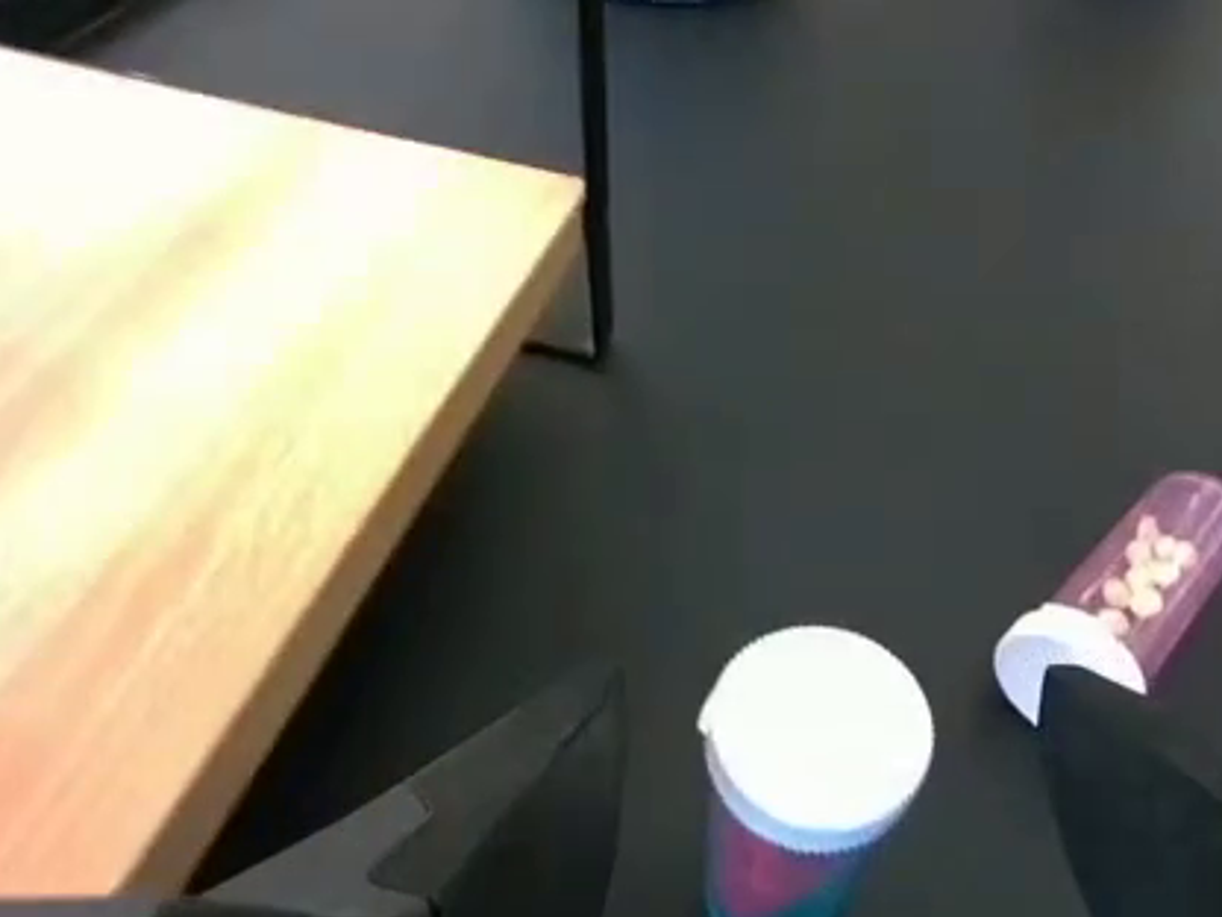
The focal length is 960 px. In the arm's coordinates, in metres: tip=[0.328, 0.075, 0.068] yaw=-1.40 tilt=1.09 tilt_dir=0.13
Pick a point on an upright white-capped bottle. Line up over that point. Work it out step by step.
Upright white-capped bottle: at (812, 780)
Where the gripper would land: (839, 704)
Gap right in the picture ≈ -0.004 m
Gap up in the picture ≈ -0.009 m
Picture right, in the arm's axes = (cos(yaw), sin(yaw)) = (cos(-1.40), sin(-1.40)) = (0.170, -0.985)
Picture up, in the arm's axes = (-sin(yaw), cos(yaw)) = (0.985, 0.170)
Move = gap right · picture right + gap up · picture up = -0.004 · (0.170, -0.985) + (-0.009) · (0.985, 0.170) = (-0.010, 0.002) m
Target = tip + move = (0.328, 0.075) + (-0.010, 0.002) = (0.318, 0.077) m
Distance to move = √((-0.010)² + 0.002²) = 0.010 m
Lined up before the move (within 0.02 m)? 0.010 < 0.02, so yes
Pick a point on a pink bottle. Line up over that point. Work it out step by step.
Pink bottle: at (1132, 589)
Where the gripper would land: (839, 704)
Gap right in the picture ≈ 0.065 m
Gap up in the picture ≈ 0.056 m
Picture right, in the arm's axes = (cos(yaw), sin(yaw)) = (cos(-1.40), sin(-1.40)) = (0.170, -0.985)
Picture up, in the arm's axes = (-sin(yaw), cos(yaw)) = (0.985, 0.170)
Move = gap right · picture right + gap up · picture up = 0.065 · (0.170, -0.985) + 0.056 · (0.985, 0.170) = (0.066, -0.055) m
Target = tip + move = (0.328, 0.075) + (0.066, -0.055) = (0.394, 0.020) m
Distance to move = √(0.066² + (-0.055)²) = 0.086 m
Lined up before the move (within 0.02 m)? 0.086 ≥ 0.02, so no
